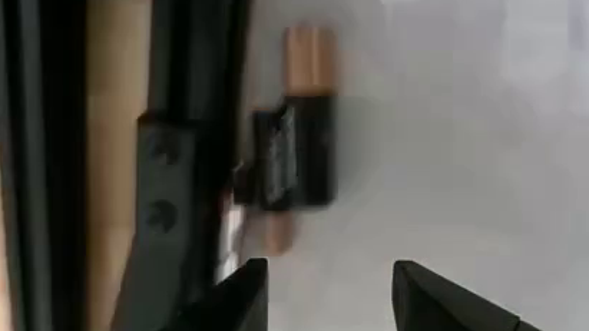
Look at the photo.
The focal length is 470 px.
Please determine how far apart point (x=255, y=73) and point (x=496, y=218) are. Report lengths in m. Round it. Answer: 0.08 meters.
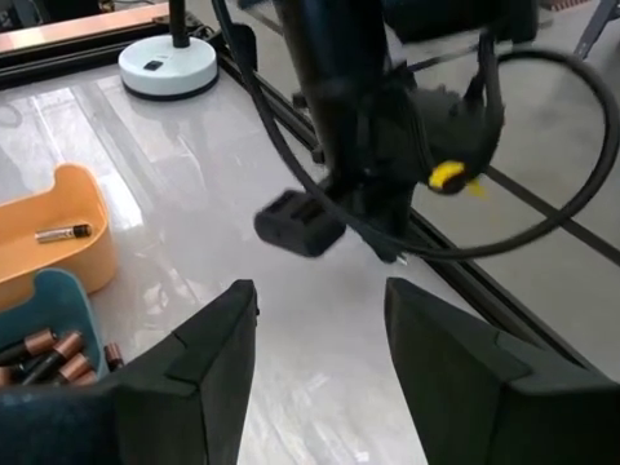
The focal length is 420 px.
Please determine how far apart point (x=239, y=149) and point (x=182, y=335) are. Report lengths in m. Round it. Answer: 0.40 meters.
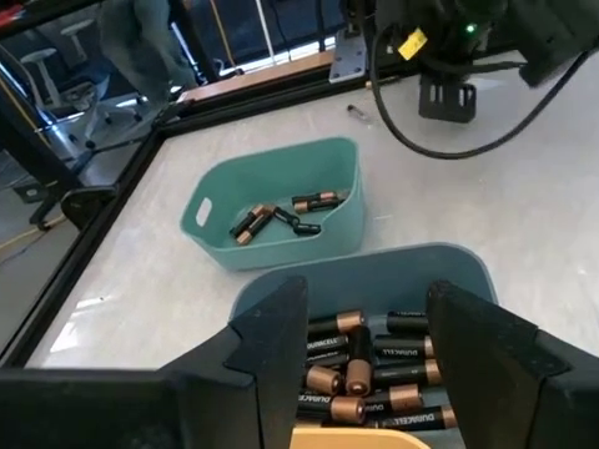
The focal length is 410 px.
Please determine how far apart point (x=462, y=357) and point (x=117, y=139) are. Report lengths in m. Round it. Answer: 3.56 meters.
